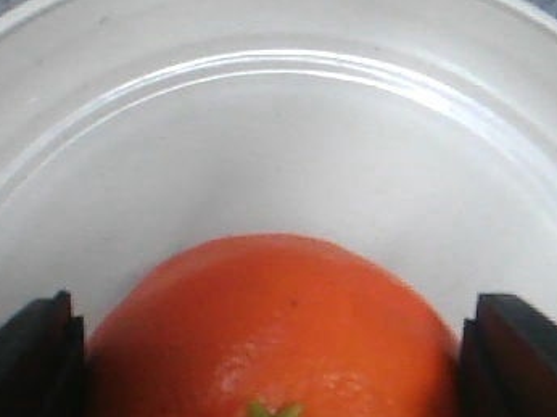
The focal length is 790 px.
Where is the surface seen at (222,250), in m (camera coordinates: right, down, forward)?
(-0.009, 0.007, 0.124)

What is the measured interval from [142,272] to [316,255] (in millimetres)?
65

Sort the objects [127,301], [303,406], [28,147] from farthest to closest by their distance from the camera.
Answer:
1. [28,147]
2. [127,301]
3. [303,406]

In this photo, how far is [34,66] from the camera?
0.164 meters

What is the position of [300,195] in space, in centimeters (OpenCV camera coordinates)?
(0.5, -0.3, 18.7)

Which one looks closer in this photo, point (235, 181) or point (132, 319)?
point (132, 319)

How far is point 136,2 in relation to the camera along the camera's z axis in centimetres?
16.8

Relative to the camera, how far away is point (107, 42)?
170 mm

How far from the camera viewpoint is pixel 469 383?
0.115m

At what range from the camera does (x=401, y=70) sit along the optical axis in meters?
0.189

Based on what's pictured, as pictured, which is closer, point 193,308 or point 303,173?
point 193,308

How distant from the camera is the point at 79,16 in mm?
165

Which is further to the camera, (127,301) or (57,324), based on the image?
(127,301)

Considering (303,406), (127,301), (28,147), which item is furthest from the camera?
(28,147)

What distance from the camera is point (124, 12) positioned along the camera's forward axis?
0.553 feet

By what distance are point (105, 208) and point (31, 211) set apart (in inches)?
0.63

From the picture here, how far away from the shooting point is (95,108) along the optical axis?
6.97 inches

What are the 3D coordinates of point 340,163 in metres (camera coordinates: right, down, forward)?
(0.015, -0.011, 0.190)

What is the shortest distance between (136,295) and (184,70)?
73 mm

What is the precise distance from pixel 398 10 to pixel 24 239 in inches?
3.90

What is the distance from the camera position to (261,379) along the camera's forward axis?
105mm

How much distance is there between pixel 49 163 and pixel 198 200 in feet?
0.113
